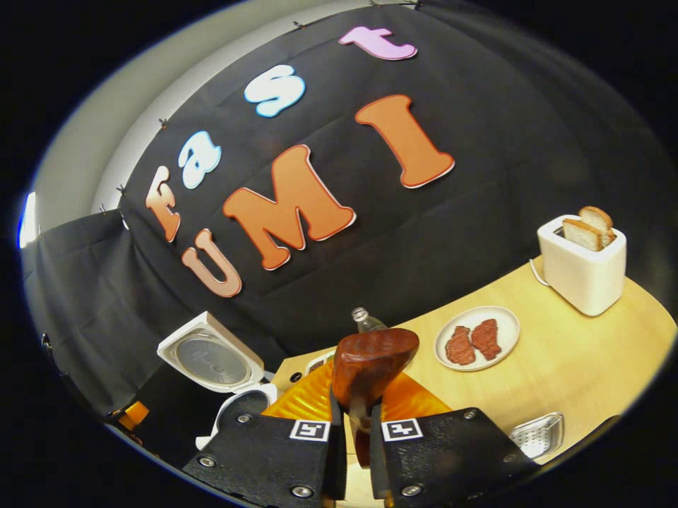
What's the z-distance of the point at 370,174 from the camera? Measure in millimetres.
569 mm
Distance of the point at 471,120 from the lens? Measure in millimetres.
449 mm
Tell me how far into the scene the point at 207,219 sits, measured from the camera. Measure in millimetres.
706 mm
how far the point at 402,177 from the point at 471,120
Measure in millimetres.
301 mm
Depth-wise, which is further back, the point at 503,386 or the point at 389,201?
The point at 389,201
